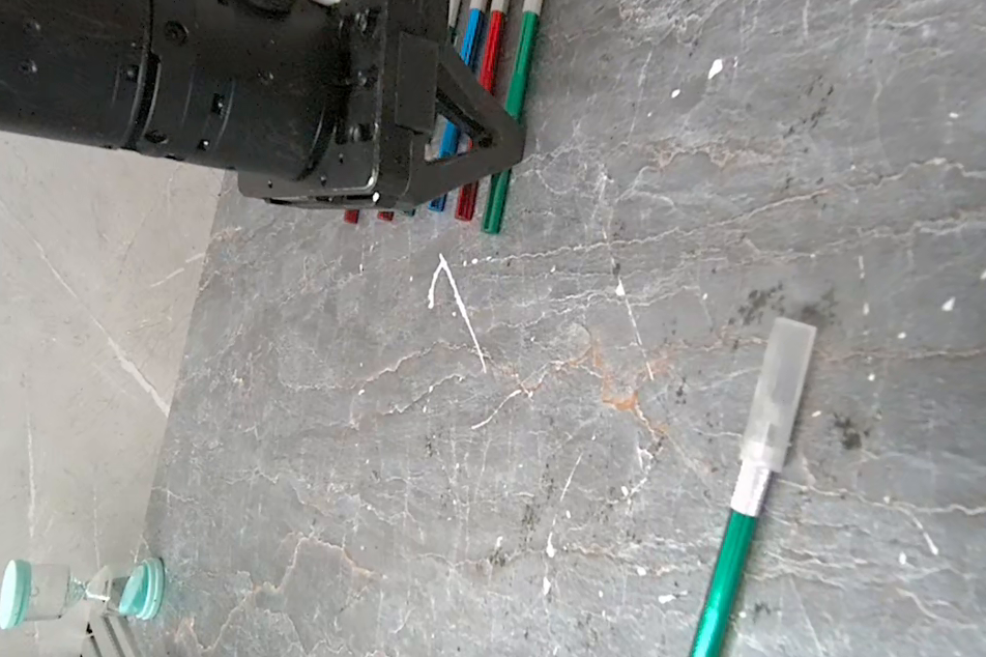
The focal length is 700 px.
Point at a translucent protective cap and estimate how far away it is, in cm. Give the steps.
Location: (787, 359)
Endpoints: (761, 462), (795, 322)
Size in pixels = sqrt((795 - 761)^2 + (462 - 322)^2) = 144 px
Actual size: about 3.9 cm
Distance from the camera = focal length * actual size / size in pixels = 700 * 3.9 / 144 = 19.0 cm
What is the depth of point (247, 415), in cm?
47.7
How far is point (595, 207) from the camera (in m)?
0.272
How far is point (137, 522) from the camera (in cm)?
67.7
